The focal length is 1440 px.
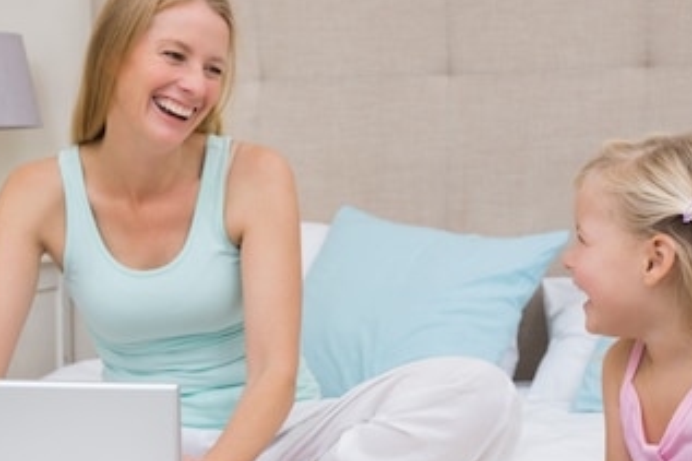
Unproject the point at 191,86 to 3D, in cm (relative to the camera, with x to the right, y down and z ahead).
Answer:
(-19, -18, 179)

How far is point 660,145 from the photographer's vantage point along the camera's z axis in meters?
1.46

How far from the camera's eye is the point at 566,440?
2.15m

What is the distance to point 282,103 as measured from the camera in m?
2.95

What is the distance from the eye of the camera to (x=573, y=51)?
2.76 m

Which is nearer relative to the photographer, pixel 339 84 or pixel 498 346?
pixel 498 346

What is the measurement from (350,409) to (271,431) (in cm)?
22

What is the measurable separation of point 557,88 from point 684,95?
24 cm

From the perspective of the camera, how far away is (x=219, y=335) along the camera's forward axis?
192cm

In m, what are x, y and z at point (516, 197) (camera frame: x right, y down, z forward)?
(0.33, -0.06, 2.78)

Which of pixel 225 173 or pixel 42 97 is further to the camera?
pixel 42 97

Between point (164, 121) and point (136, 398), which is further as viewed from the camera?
point (164, 121)

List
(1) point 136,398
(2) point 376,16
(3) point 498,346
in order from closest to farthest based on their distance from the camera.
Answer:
(1) point 136,398
(3) point 498,346
(2) point 376,16

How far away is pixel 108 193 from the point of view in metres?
1.91

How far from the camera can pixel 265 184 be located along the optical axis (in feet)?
6.17

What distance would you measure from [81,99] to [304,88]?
105 cm

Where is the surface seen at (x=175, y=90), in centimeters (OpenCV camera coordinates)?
(-21, -17, 180)

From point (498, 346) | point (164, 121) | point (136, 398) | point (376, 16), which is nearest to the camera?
point (136, 398)

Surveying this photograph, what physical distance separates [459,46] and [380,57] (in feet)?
0.53

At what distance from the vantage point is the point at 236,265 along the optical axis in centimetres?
189

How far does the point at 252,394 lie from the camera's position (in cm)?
170

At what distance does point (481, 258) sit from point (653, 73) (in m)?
0.53

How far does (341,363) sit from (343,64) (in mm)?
742
